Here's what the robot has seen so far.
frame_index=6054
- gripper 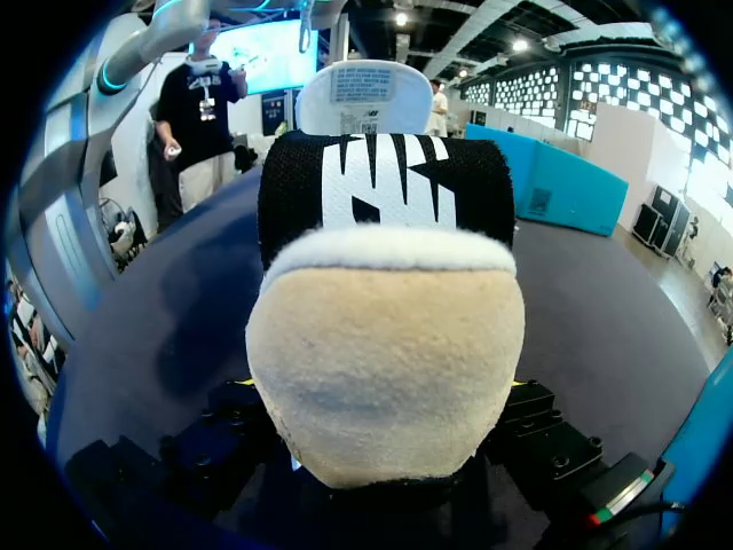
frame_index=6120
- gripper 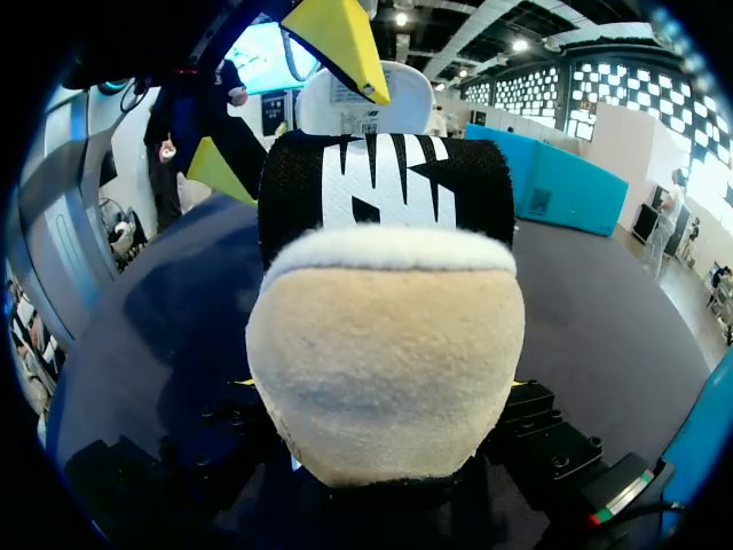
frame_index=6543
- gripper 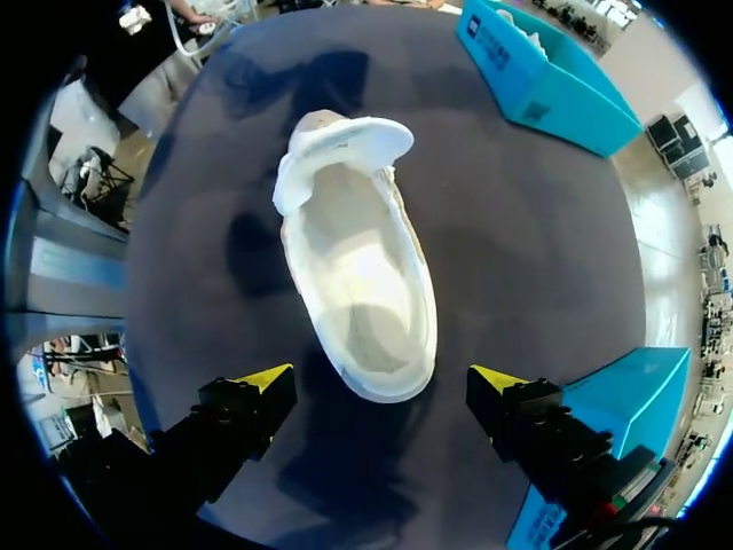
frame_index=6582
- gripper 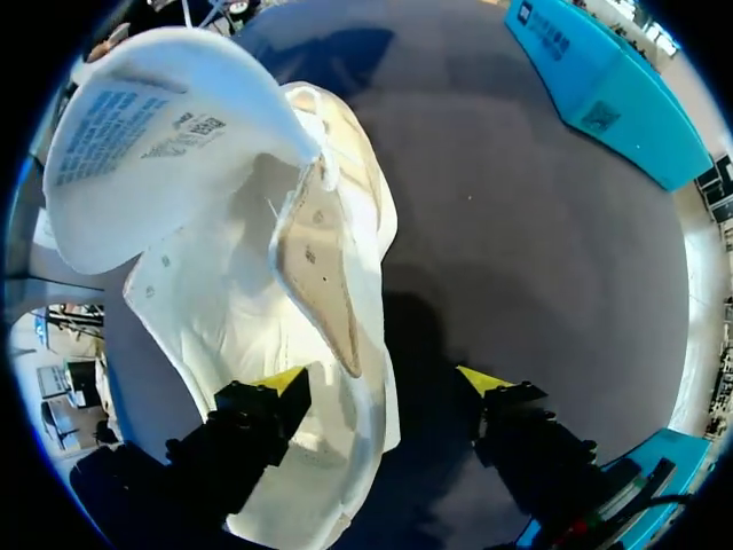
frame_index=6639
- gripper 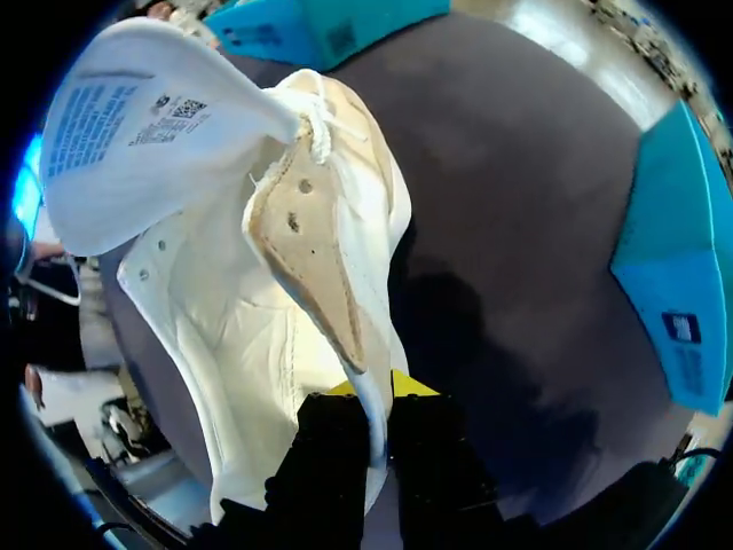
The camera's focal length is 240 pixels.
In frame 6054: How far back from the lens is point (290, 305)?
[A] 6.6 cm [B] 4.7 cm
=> [B]
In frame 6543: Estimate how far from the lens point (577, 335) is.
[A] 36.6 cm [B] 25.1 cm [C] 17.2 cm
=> [B]
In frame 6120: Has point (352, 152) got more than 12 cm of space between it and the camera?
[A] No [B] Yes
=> [A]
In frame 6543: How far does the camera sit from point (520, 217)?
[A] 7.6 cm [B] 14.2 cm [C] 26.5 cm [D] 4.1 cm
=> [C]
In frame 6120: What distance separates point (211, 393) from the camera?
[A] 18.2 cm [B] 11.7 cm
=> [B]
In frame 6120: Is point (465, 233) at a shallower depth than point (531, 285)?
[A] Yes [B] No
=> [A]
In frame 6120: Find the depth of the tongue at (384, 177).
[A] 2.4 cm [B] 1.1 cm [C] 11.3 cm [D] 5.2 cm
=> [D]
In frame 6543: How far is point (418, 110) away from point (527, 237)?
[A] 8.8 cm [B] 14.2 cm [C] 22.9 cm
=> [C]
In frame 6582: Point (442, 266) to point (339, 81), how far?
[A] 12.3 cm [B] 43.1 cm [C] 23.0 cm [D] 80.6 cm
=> [C]
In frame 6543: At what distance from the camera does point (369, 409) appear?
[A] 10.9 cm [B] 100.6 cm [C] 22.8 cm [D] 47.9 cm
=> [C]
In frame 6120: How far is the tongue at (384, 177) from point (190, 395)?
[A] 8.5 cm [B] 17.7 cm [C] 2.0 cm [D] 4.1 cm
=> [B]
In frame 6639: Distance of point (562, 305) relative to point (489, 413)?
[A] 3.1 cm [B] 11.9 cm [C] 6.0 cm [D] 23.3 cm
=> [B]
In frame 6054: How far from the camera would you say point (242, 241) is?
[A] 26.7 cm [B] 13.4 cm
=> [A]
